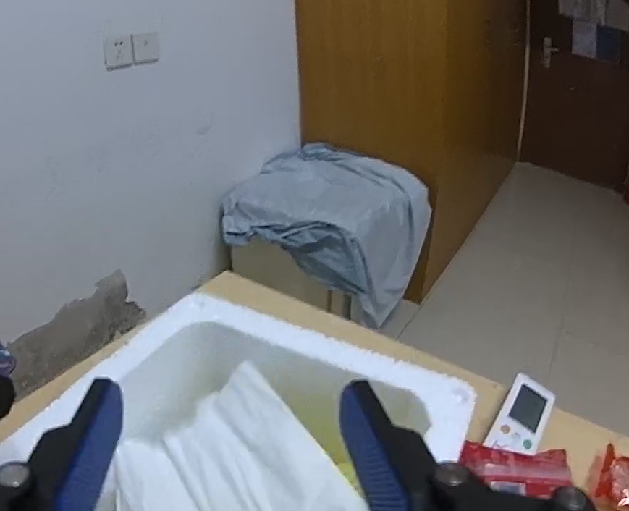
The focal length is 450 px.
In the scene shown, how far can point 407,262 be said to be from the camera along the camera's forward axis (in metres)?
1.555

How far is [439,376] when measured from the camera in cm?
20.6

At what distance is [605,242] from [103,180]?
2.762m

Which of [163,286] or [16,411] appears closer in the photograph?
[16,411]

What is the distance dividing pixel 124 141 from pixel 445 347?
1.289 metres

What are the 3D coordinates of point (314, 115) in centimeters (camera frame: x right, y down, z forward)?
(1.3, -55.3, 170.6)

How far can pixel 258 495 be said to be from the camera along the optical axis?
0.607 ft

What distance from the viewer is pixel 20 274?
920 mm

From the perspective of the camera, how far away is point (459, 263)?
2104 millimetres

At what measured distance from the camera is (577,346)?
1.576 metres

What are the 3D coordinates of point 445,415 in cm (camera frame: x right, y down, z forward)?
(6.1, 7.0, 18.5)

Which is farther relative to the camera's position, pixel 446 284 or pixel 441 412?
pixel 446 284

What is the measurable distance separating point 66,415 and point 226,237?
50.36 inches

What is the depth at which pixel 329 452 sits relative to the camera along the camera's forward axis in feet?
0.736

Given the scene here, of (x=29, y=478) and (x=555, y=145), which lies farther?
(x=555, y=145)

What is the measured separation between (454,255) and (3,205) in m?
1.922

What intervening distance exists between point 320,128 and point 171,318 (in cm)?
157.8

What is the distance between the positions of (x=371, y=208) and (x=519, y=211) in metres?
1.771

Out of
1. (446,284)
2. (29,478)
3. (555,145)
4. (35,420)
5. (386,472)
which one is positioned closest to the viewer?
(29,478)

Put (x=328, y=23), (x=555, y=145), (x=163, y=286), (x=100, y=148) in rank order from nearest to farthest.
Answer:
(x=100, y=148)
(x=163, y=286)
(x=328, y=23)
(x=555, y=145)

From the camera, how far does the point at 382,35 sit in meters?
1.402

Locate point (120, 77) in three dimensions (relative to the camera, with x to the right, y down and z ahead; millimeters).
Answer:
(-488, -477, 1015)

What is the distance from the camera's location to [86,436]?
85mm
